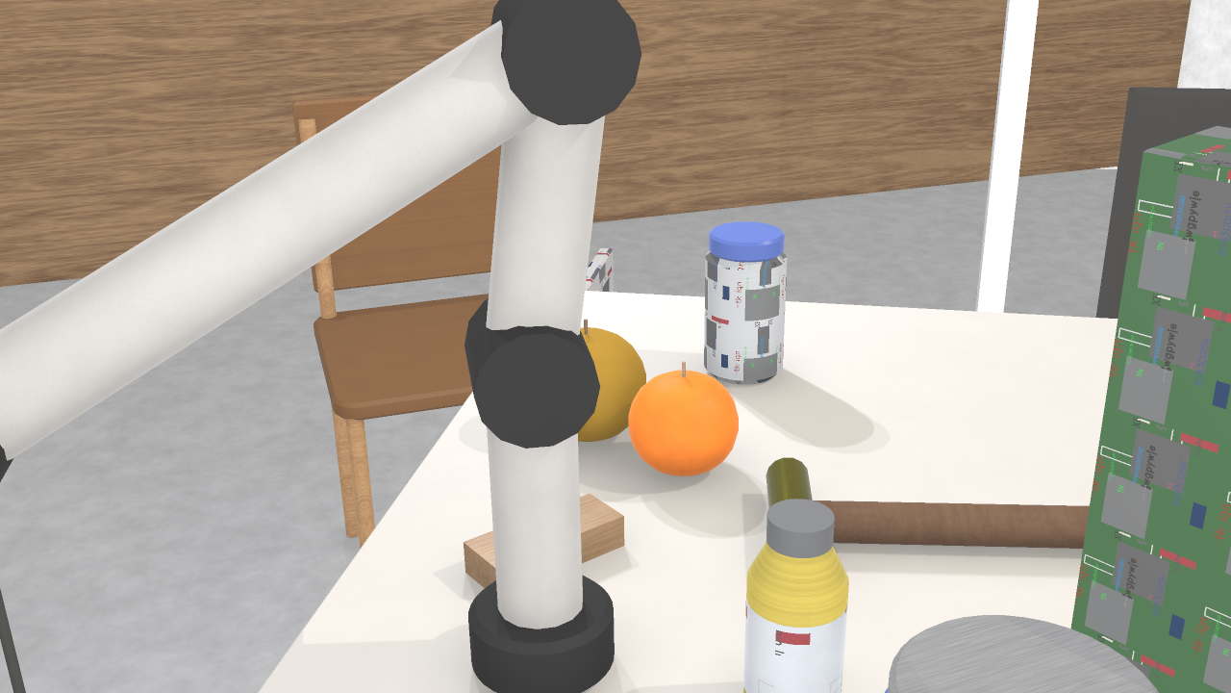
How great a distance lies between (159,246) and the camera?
46.6 cm

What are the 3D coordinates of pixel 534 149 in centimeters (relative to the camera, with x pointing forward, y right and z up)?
(51.3, -3.4, 8.2)

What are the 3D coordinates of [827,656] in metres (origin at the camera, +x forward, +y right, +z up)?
(0.560, 0.096, -0.141)

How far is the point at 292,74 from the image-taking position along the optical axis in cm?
383.1

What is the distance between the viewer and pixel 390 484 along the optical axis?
8.554 feet

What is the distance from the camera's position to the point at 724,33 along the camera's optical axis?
13.809ft

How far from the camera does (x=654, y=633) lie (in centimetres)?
65.4

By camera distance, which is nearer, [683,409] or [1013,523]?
[1013,523]

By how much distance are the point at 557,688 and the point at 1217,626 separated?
0.293 m

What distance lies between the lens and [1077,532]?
70.9 cm

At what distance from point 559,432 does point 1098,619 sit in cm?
24.0

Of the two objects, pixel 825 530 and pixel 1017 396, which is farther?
pixel 1017 396

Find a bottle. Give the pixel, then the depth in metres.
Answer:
(796, 604), 0.546 metres

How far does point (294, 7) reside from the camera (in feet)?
12.339

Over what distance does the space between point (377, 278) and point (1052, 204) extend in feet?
9.813

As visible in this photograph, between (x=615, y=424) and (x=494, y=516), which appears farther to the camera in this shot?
(x=615, y=424)

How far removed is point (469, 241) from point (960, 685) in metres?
1.955

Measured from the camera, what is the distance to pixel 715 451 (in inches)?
30.91
